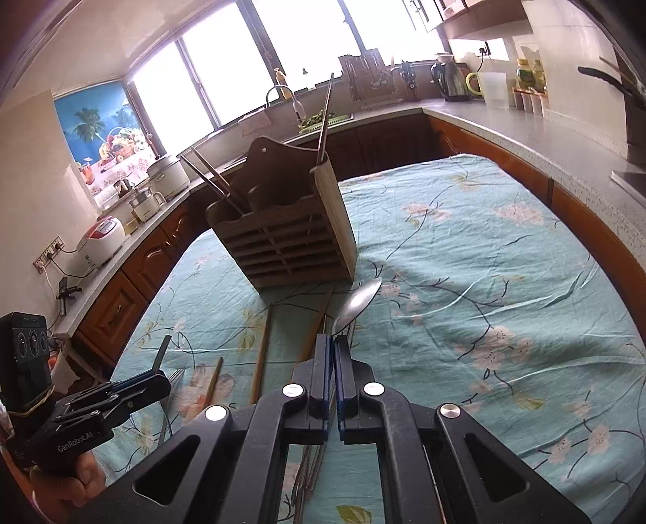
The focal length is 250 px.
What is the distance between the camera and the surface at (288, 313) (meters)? 0.270 m.
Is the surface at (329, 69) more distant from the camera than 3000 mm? No.
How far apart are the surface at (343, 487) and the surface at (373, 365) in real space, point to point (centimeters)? 10.1 cm.
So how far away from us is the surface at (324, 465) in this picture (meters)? 0.139 m.
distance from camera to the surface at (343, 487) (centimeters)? 12.3 cm.
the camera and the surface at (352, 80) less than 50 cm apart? No.
